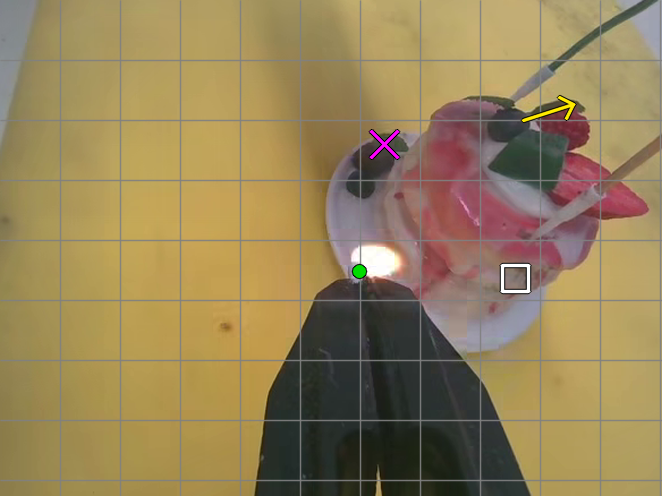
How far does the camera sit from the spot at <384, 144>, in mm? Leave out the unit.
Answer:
227
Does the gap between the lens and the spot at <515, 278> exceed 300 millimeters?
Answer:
nope
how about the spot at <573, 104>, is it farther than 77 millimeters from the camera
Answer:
yep
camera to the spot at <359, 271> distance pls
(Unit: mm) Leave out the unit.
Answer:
106
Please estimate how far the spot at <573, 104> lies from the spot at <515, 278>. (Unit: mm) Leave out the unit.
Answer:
71
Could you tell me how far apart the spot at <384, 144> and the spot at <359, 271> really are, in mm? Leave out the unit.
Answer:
135
